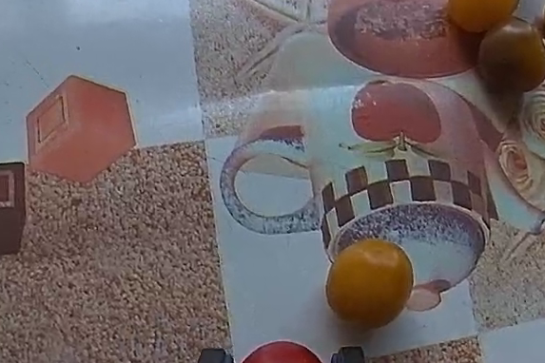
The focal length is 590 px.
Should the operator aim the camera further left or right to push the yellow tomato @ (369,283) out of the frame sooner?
left

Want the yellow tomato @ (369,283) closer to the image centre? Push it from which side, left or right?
right

